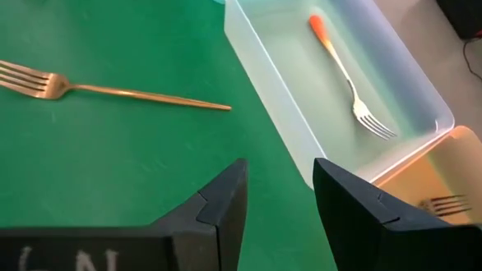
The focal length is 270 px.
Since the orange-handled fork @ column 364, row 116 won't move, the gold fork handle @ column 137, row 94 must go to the right in the image to meet it.
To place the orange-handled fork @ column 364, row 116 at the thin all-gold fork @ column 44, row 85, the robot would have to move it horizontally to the left in the image.
